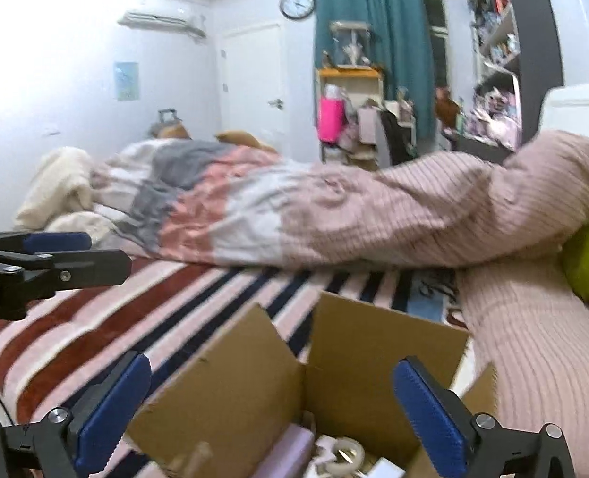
Where along the depth axis is the spot at pixel x=336, y=155, counting from the camera?
1) 187.5cm 2) 275.0cm
2
Where along the depth axis is the spot at pixel x=271, y=461, counting from the camera?
1) 20.4cm 2) 9.5cm 3) 4.4cm
1
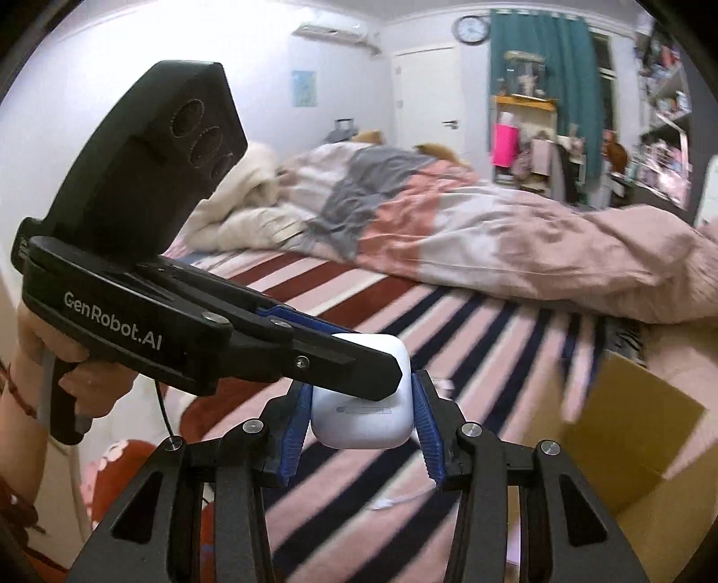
Where along the depth axis is the spot at pixel x=454, y=340, counting from the camera?
1) 60.1cm 2) 42.0cm 3) 85.9cm
2
Where along the depth axis is the spot at pixel x=304, y=85, counting from the camera?
1) 199.9cm 2) 115.0cm 3) 66.2cm
1
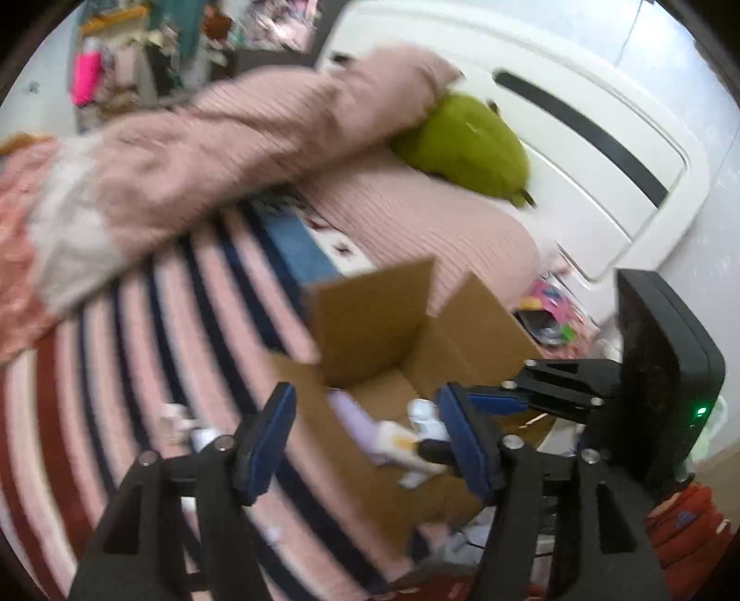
Where along the depth axis is the spot at pixel x=372, y=229, counting from the camera?
1) 11.7cm 2) 46.6cm 3) 29.4cm 4) 18.5cm
2
Where along the depth axis is the spot at pixel x=138, y=340, counting from the camera?
1) 51.6cm 2) 28.6cm
2
